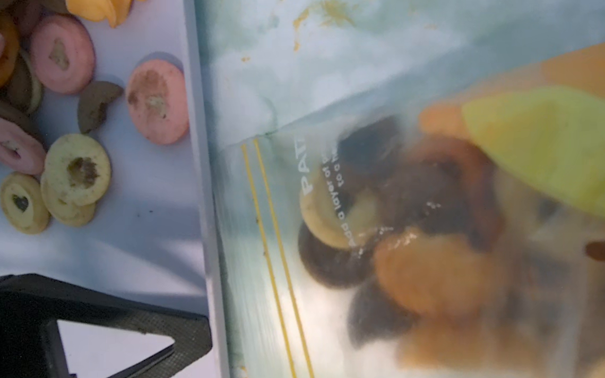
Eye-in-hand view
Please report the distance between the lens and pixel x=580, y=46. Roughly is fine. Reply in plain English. I'd say 109 millimetres.
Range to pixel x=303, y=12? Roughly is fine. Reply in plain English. 132 millimetres, roughly.
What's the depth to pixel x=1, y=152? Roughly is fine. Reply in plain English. Close to 175 millimetres.
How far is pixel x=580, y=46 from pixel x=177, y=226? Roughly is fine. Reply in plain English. 163 millimetres or so.
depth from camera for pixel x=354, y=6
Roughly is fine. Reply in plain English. Depth: 127 millimetres.
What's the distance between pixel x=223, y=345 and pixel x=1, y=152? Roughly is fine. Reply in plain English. Estimated: 137 millimetres.
